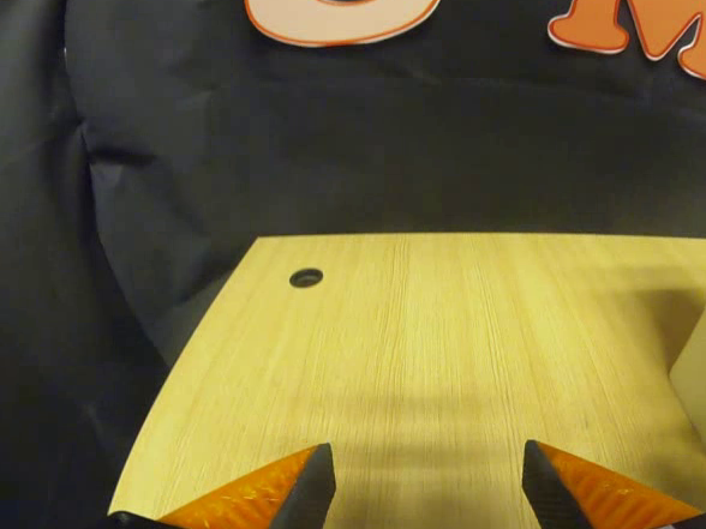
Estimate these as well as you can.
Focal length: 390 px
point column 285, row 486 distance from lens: 11 cm
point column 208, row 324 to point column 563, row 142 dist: 58 cm
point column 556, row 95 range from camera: 43 cm
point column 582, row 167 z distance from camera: 49 cm
